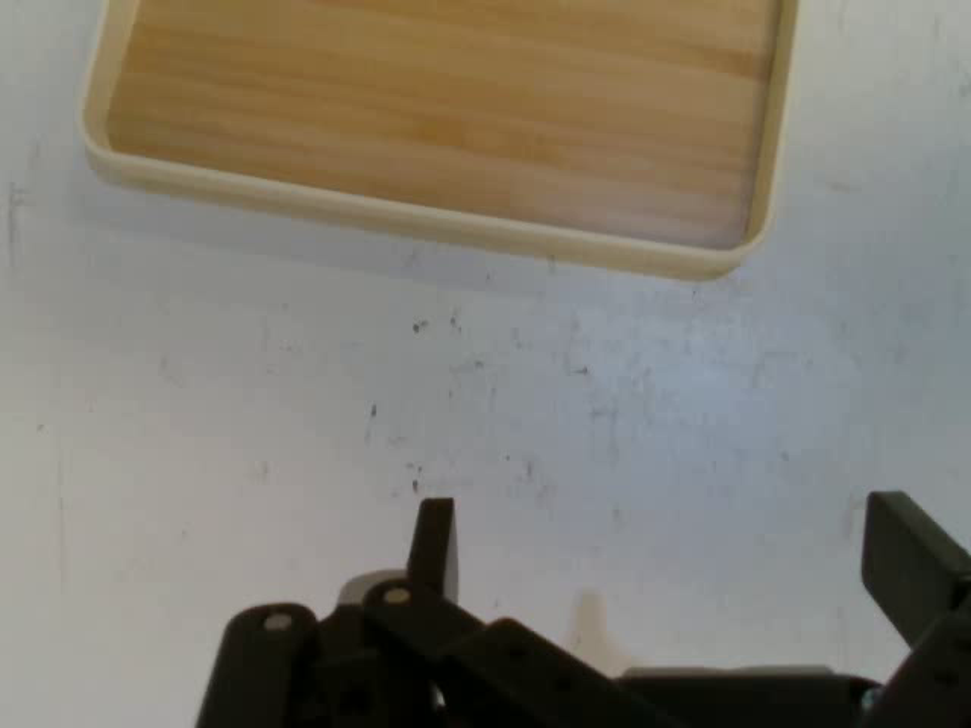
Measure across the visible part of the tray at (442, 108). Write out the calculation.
Physical span ≈ 28.9 cm
Opposite edges: (87, 139), (780, 139)
Apparent span = 780 - 87 = 693 px
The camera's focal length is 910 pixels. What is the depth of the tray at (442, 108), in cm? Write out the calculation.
Depth = focal length × physical span / apparent span = 910 × 28.9 / 693 = 37.9 cm
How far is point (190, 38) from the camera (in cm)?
40.4
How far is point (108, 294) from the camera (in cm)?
38.9
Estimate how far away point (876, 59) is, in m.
0.399
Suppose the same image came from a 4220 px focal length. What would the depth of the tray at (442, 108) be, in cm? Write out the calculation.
Depth = focal length × physical span / apparent span = 4220 × 28.9 / 693 = 176.0 cm
